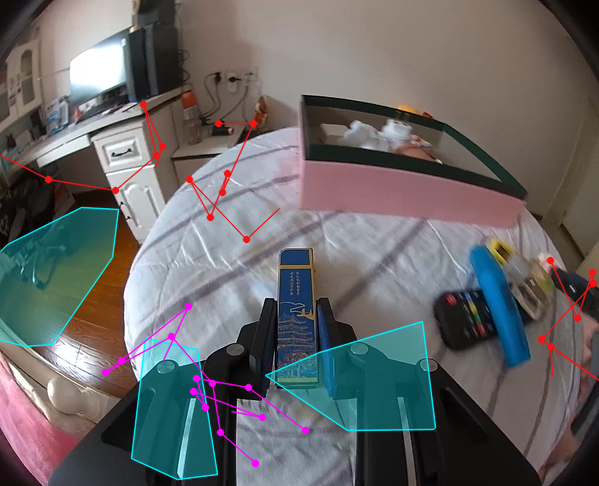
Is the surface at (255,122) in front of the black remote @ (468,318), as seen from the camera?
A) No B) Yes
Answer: A
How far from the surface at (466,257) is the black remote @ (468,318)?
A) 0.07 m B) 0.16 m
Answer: A
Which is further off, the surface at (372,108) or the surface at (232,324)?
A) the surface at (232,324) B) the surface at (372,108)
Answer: B
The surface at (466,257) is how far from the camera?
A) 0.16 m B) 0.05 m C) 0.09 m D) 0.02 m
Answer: A
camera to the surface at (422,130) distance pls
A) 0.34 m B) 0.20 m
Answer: A
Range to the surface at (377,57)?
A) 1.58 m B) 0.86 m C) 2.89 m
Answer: B
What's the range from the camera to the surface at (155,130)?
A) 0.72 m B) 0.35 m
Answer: A
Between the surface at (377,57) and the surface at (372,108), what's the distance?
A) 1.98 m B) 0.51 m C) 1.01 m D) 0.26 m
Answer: C
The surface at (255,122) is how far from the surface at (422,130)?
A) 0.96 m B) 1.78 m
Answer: A
